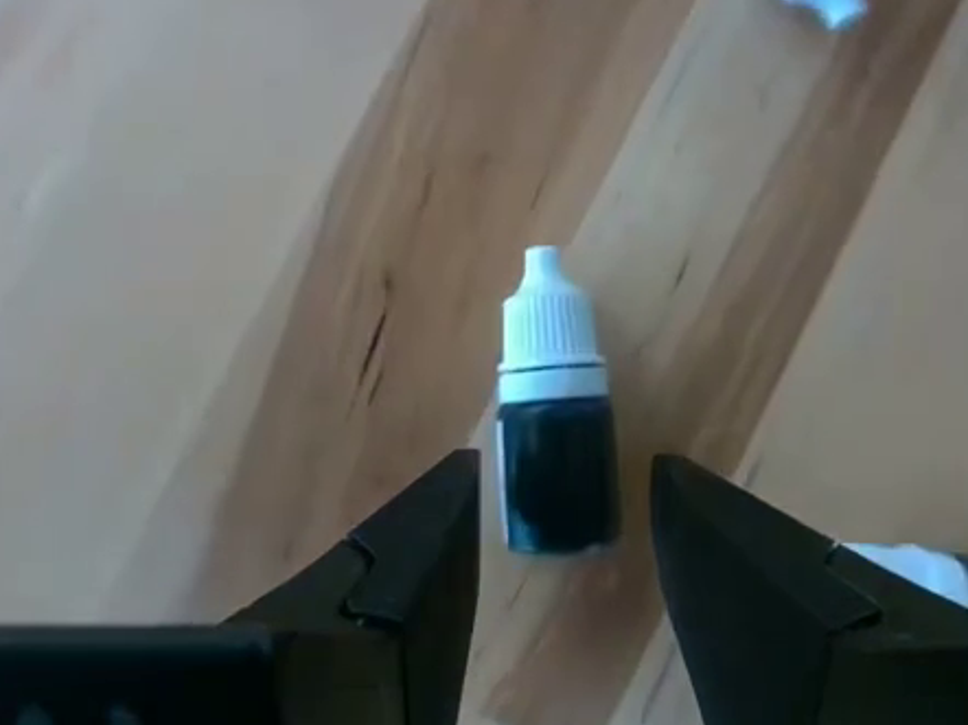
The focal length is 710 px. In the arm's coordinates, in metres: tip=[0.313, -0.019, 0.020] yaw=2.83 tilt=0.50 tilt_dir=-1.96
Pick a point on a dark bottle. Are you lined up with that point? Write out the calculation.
Dark bottle: at (559, 493)
Going straight down, the gripper lands at: (575, 490)
Gap right in the picture: about -0.003 m
Gap up in the picture: about -0.001 m
Picture right, in the arm's axes = (cos(yaw), sin(yaw)) = (cos(2.83), sin(2.83)) = (-0.952, 0.307)
Picture up, in the arm's axes = (-sin(yaw), cos(yaw)) = (-0.307, -0.952)
Move = gap right * picture right + gap up * picture up = -0.003 * (-0.952, 0.307) + (-0.001) * (-0.307, -0.952) = (0.003, 0.000) m
Target = tip + move = (0.313, -0.019) + (0.003, 0.000) = (0.316, -0.019) m
Distance to move = sqrt(0.003^2 + 0.000^2) = 0.003 m
Lined up (within 0.02 m)? 0.003 < 0.02, so yes
